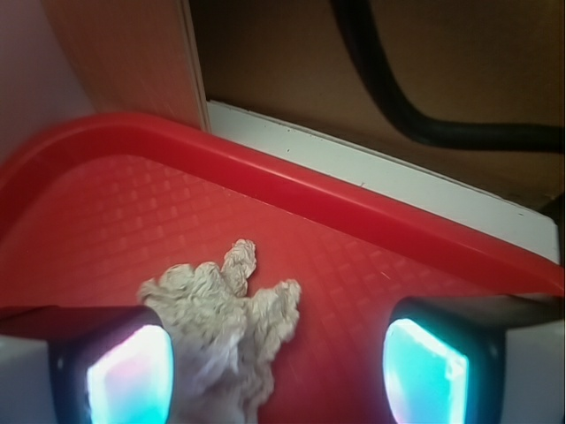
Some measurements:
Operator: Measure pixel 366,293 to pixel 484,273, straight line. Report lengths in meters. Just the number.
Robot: 0.055
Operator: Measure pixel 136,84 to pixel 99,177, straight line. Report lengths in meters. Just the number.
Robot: 0.052
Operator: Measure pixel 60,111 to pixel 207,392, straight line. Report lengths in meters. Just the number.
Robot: 0.164
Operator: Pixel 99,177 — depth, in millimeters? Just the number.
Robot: 151
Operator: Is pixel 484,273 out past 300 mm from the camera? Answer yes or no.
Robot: No
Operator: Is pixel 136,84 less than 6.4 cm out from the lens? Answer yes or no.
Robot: No
